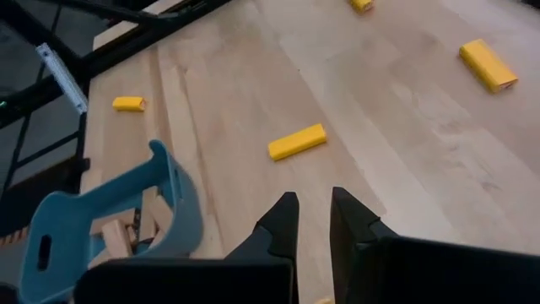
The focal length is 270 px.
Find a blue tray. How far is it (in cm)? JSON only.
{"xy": [66, 212], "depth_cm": 37.7}
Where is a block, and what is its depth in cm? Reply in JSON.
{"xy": [308, 138], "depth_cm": 35.0}
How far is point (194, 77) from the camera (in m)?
0.513
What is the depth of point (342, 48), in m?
0.427
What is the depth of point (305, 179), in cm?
34.0
